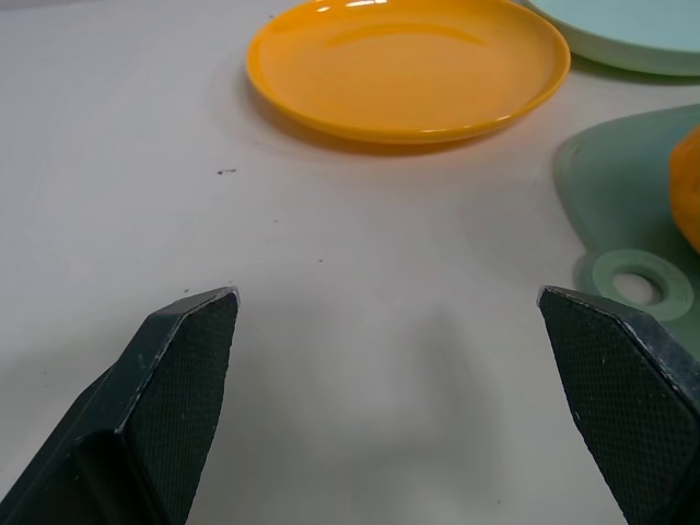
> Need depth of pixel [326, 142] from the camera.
Pixel [326, 142] sits about 23.6 centimetres away.
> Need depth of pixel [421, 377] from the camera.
Pixel [421, 377] sits about 14.3 centimetres away.
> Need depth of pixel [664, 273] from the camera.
Pixel [664, 273] sits about 16.3 centimetres away.
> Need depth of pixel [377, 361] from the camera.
Pixel [377, 361] sits about 14.8 centimetres away.
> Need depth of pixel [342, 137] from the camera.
Pixel [342, 137] sits about 23.9 centimetres away.
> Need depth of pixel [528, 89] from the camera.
Pixel [528, 89] sits about 25.2 centimetres away.
